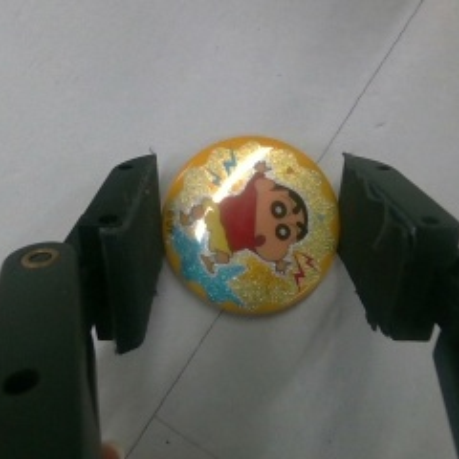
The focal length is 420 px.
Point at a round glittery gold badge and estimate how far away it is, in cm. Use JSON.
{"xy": [251, 222], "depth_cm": 9.2}
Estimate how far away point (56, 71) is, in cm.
11.1
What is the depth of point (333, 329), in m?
0.104
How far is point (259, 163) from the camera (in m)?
0.093
